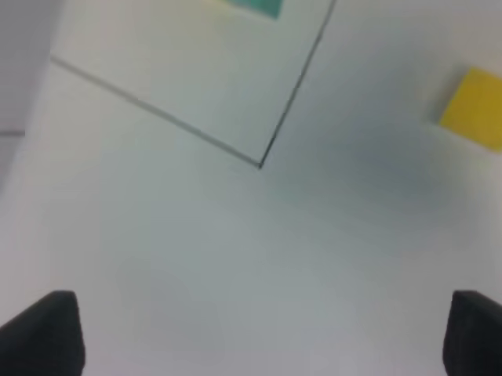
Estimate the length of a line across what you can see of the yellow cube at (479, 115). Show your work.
Physical size ≈ 4.5 cm
Opposite edges: (469, 139), (497, 76)
Size in pixels = √((497 − 469)² + (139 − 76)²) = 69 px
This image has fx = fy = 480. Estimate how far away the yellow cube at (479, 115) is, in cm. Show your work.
Distance from the camera = focal length × physical size / size in pixels = 480 × 4.5 / 69 = 31.3 cm
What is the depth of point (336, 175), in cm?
37.3
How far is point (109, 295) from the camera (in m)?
0.498
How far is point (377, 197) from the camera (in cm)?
36.1
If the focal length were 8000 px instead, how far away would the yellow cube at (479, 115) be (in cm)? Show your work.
Distance from the camera = focal length × physical size / size in pixels = 8000 × 4.5 / 69 = 521.7 cm
